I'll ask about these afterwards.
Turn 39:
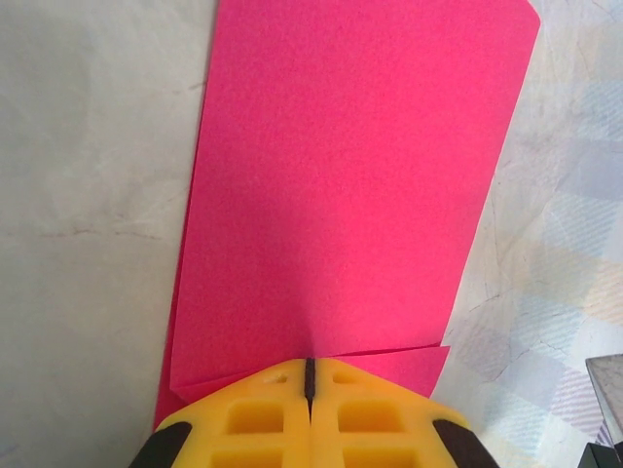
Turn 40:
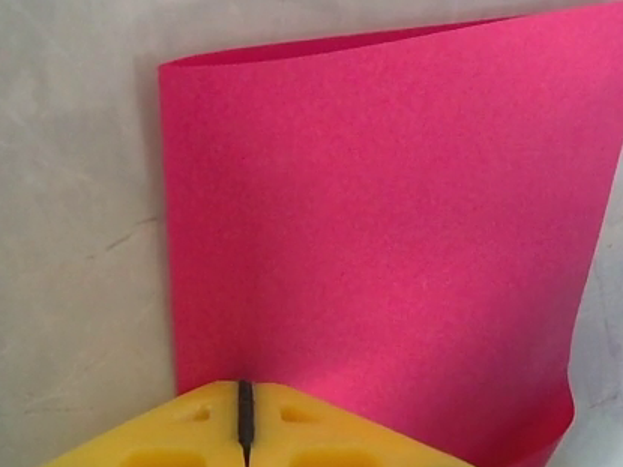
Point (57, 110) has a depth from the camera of six centimetres.
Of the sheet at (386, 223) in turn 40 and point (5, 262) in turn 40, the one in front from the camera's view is point (5, 262) in turn 40.
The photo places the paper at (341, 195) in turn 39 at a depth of nine centimetres.
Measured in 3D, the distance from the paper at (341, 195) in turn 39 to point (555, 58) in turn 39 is eleven centimetres.
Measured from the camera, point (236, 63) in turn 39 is six centimetres away.
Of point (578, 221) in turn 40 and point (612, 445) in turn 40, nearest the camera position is point (578, 221) in turn 40.
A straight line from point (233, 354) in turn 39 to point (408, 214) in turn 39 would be six centimetres long.
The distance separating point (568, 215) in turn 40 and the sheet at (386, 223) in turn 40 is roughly five centimetres.
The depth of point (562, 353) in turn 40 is fifteen centimetres.
